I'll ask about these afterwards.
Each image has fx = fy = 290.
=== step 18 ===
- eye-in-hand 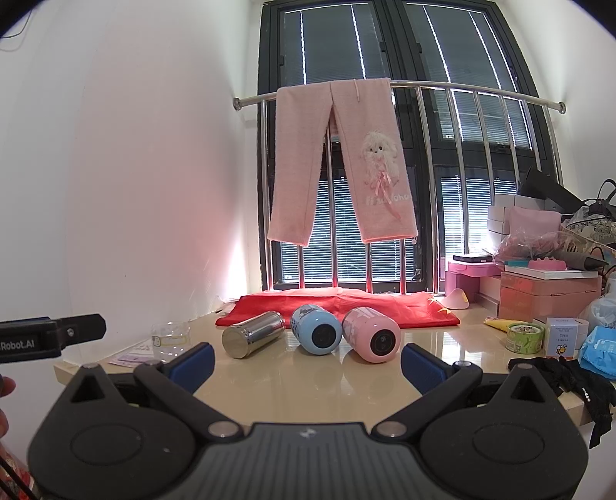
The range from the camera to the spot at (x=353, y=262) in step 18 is 113.9 centimetres.
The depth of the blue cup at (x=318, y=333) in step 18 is 50.7 centimetres.
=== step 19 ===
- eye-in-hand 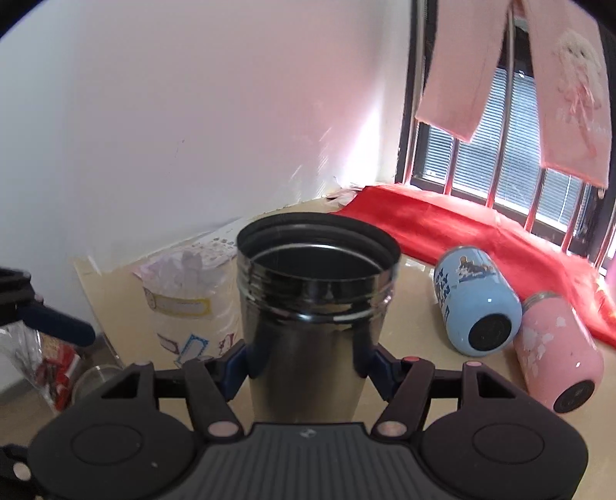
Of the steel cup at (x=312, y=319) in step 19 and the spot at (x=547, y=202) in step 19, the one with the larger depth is the spot at (x=547, y=202) in step 19.
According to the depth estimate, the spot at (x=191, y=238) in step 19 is 45.9 centimetres from the camera.
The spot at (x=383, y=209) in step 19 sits 58.2 centimetres from the camera.
